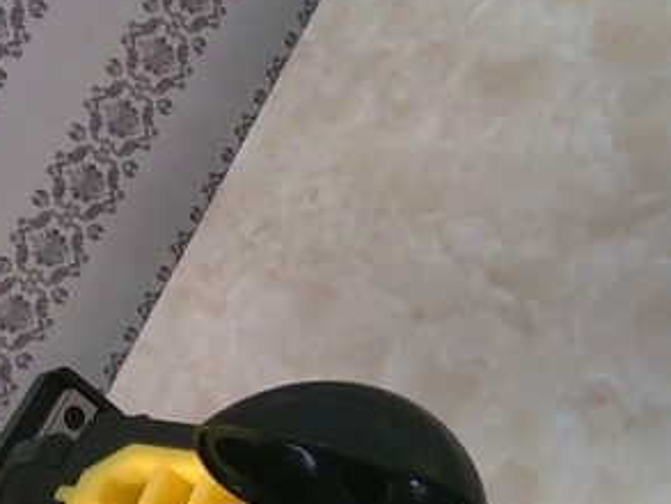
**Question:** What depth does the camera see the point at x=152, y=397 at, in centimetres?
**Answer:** 64.6

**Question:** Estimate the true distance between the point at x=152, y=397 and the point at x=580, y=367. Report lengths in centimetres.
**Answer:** 32.2

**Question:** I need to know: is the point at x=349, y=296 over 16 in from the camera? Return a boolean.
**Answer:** true

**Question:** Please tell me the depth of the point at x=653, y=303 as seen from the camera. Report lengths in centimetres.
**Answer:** 44.7

